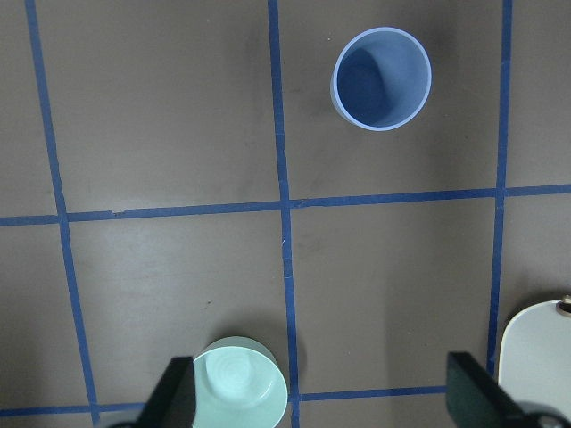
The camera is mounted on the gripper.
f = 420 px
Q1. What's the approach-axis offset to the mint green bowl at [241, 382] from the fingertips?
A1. 31.5 cm

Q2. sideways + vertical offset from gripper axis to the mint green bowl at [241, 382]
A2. left 6.8 cm / down 17.9 cm

